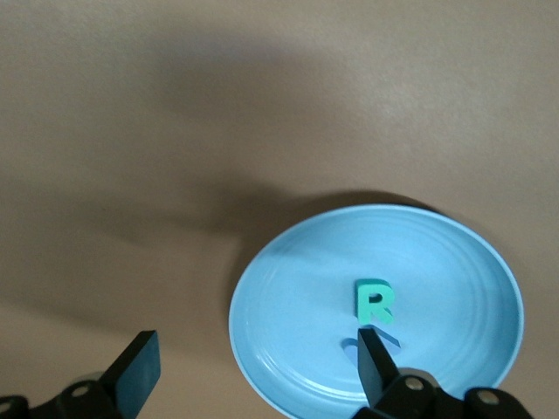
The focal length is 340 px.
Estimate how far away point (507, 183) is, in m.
0.21
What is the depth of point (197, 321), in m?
0.27
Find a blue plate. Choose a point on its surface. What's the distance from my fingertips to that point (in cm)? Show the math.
Where the fingertips would meet: at (259, 333), depth ≈ 16.4 cm
Blue plate: at (298, 324), depth ≈ 25.6 cm
Ahead = object depth - fingertip depth = 25.6 - 16.4 = 9.2 cm
Right of the fingertips ≈ 2.4 cm
Down from the fingertips ≈ 2.6 cm
Total distance = sqrt(ahead^2 + right^2 + down^2) = sqrt(9.2^2 + 2.4^2 + 2.6^2) = 9.9 cm
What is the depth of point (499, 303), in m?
0.23
